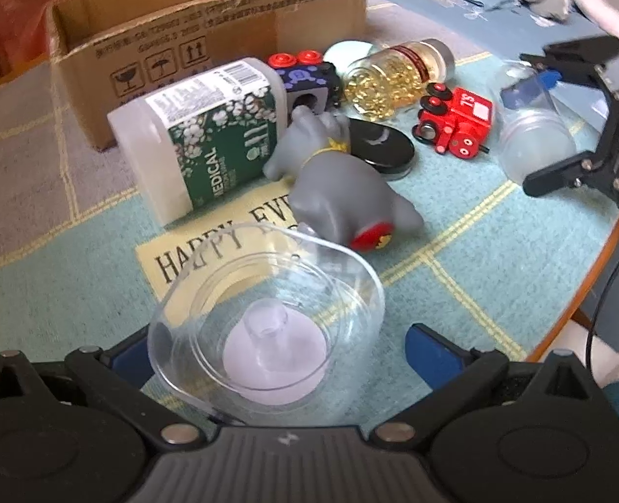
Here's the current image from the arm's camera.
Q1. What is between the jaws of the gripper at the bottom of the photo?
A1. A clear plastic container with a raised hollow centre is between the jaws.

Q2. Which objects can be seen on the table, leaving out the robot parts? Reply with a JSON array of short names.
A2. ["cardboard box", "white bottle with green label", "grey toy animal", "red toy vehicle", "purple and black toy with red wheels", "bottle of yellowish capsules", "black lid", "yellow card with printed letters", "clear plastic container", "clear plastic cup"]

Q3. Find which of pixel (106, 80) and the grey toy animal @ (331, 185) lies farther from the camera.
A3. pixel (106, 80)

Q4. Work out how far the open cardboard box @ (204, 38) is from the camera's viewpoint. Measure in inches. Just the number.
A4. 8.0

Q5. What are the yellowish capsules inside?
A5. a clear bottle lying on its side

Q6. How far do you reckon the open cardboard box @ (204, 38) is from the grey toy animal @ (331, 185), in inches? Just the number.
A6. 5.8

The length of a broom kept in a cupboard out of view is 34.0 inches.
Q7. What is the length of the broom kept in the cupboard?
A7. 34.0 inches

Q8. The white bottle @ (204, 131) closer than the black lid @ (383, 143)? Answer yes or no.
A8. yes

